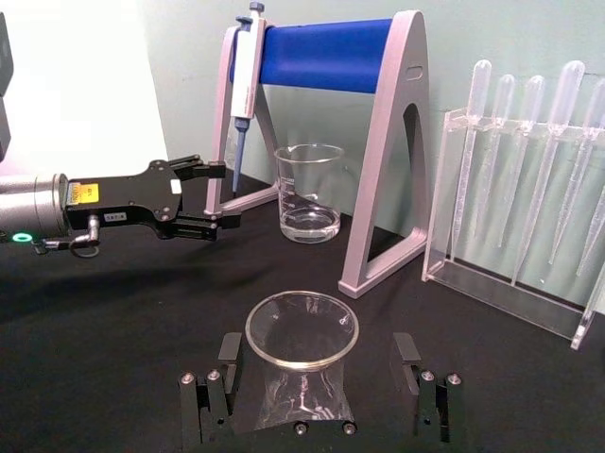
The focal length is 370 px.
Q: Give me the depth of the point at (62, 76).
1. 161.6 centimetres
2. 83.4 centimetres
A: 2
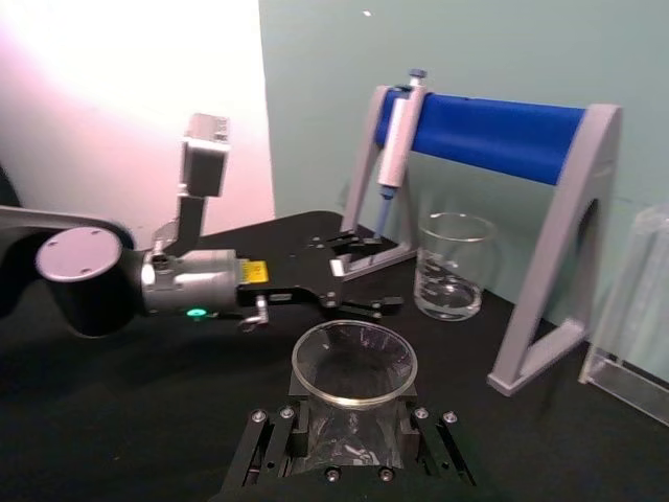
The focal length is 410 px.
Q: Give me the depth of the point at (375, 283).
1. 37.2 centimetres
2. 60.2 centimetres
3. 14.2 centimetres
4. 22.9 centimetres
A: 2
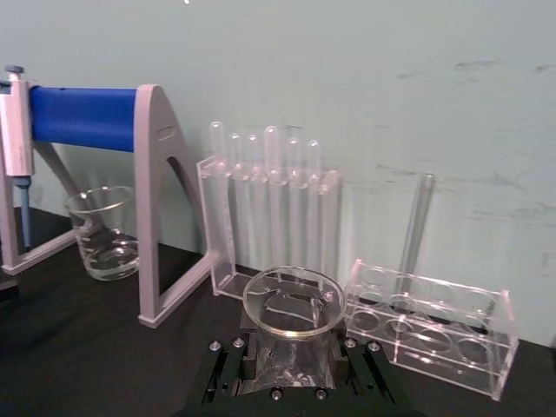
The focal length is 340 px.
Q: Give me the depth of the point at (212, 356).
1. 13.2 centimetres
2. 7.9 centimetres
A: 1
